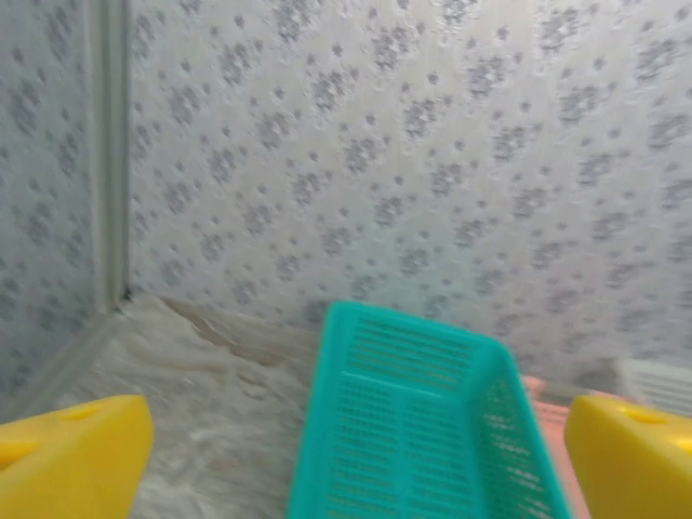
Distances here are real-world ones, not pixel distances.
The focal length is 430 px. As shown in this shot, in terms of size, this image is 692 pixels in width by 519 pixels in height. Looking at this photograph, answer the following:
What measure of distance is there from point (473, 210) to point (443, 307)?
0.162 metres

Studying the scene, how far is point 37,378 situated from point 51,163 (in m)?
0.254

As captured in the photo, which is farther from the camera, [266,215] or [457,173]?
[266,215]

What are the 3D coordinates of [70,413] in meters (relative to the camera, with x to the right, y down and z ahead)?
(-0.055, 0.030, 0.082)

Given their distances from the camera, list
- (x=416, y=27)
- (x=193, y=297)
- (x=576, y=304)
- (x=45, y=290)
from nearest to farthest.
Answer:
(x=416, y=27) → (x=45, y=290) → (x=576, y=304) → (x=193, y=297)

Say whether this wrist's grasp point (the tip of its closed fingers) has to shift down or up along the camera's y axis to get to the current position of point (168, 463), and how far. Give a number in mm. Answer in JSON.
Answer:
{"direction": "down", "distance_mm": 177}

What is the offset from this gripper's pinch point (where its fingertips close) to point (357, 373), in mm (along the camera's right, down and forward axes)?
(7, 125, 507)

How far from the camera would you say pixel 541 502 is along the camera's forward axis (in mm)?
425

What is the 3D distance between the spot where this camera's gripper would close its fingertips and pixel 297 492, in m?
0.307

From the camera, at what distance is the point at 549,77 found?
1.575ft

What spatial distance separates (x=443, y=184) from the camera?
552 millimetres

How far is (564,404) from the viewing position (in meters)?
0.601

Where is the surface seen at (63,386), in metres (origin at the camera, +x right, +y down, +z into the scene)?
(-0.335, 0.147, 0.488)

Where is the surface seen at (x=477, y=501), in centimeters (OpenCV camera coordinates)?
(14.3, 27.3, 47.6)

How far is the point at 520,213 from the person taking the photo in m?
0.564

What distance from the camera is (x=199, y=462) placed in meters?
0.448

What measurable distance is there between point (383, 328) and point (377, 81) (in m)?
0.316

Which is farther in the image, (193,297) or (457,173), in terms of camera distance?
(193,297)

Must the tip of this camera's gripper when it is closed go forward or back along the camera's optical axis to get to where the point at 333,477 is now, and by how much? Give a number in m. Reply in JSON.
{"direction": "forward", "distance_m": 0.366}

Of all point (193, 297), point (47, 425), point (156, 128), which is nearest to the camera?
point (47, 425)

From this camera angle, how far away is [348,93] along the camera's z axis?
0.506 metres

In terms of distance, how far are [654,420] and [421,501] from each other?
450mm

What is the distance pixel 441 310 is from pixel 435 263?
85 mm

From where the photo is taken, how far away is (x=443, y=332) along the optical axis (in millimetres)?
585

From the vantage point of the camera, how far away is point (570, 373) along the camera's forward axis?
0.694 meters

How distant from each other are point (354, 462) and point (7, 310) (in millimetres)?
410
